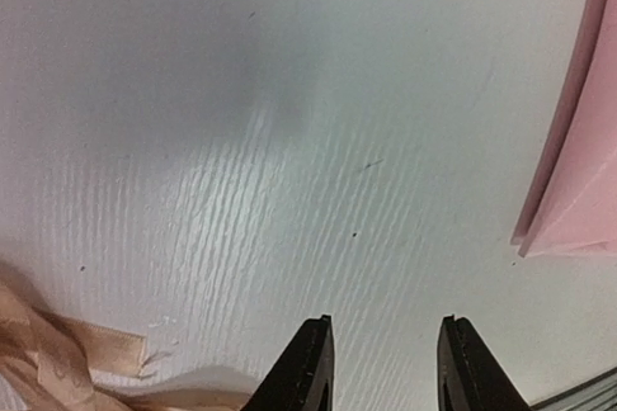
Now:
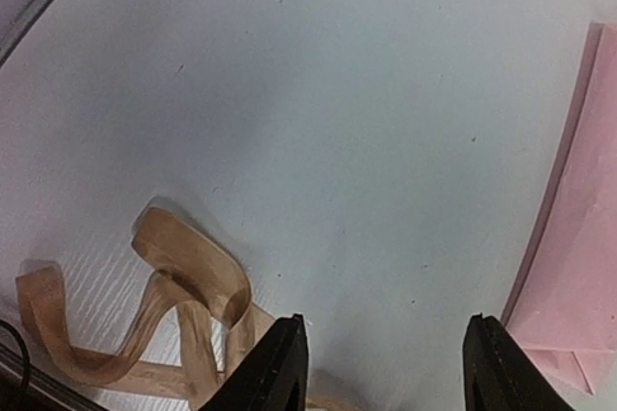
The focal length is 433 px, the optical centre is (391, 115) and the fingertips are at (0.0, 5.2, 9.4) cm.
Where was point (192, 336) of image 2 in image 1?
[22, 382]
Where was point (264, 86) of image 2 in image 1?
out of view
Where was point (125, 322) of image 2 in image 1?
out of view
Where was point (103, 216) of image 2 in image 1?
out of view
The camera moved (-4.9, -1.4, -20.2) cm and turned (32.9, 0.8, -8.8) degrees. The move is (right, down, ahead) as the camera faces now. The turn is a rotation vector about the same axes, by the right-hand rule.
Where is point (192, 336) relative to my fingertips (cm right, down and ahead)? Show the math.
Match in image 1: (22, 382)
Lens distortion: too large to triangulate
Estimated depth ≈ 24.2 cm
Right of the camera ≈ -13.3 cm
Down from the camera ≈ 14.8 cm
Offset = (right, down, depth) - fingertips = (-13.3, 14.8, 24.2) - (0.0, 5.2, 9.4) = (-13.3, 9.6, 14.8) cm
Between the fingers? no
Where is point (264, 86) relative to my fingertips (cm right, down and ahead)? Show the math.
Match in image 1: out of view, so can't triangulate
Estimated depth ≈ 30.0 cm
Right of the camera ≈ -9.1 cm
Down from the camera ≈ -2.0 cm
Offset = (right, down, depth) - fingertips = (-9.1, -2.0, 30.0) - (0.0, 5.2, 9.4) = (-9.1, -7.2, 20.6) cm
Between the fingers? no
